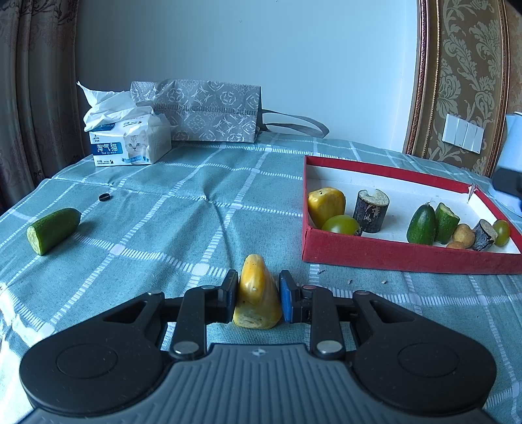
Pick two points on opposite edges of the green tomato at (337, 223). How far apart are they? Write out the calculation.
Physical span ≈ 2.9 cm
Opposite edges: (325, 221), (359, 227)
Span in the image = √((359 - 325)² + (227 - 221)²) = 35 px
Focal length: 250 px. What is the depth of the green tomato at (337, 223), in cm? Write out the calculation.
Distance = focal length × physical span / span in the image = 250 × 2.9 / 35 = 20.7 cm
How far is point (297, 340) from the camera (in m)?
0.138
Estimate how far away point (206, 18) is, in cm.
57.8
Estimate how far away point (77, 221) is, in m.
0.217
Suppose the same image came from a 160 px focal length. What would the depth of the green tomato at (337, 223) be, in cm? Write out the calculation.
Distance = focal length × physical span / span in the image = 160 × 2.9 / 35 = 13.3 cm
